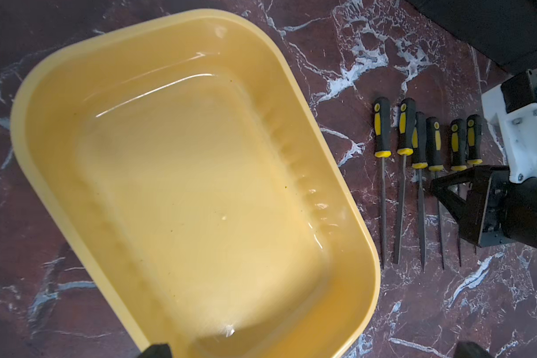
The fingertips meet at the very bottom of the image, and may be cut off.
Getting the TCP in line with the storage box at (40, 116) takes 15.1 centimetres to the left and 4.7 centimetres up.
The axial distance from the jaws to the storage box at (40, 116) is 10.2 centimetres.
